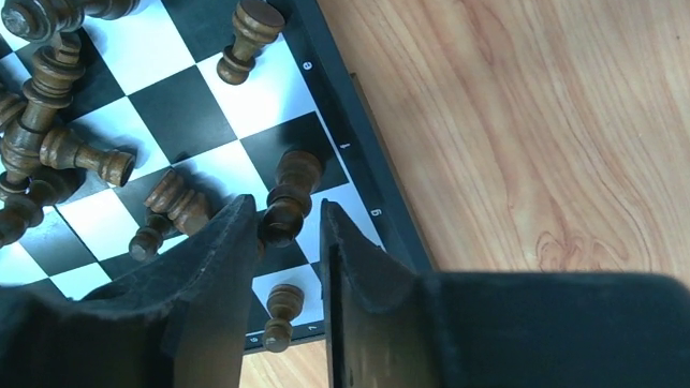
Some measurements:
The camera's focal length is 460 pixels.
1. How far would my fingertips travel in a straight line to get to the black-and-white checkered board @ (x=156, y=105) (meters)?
0.06 m
